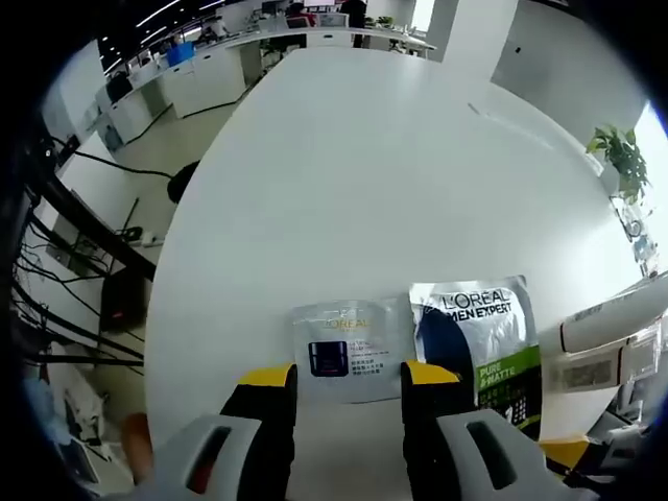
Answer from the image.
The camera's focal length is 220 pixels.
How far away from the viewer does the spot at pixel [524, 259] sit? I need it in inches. 6.4 inches
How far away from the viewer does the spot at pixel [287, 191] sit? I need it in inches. 7.1 inches
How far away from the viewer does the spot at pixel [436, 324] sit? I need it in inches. 5.2 inches
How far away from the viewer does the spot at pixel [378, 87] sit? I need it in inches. 12.0 inches
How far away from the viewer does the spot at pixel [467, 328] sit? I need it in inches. 5.2 inches
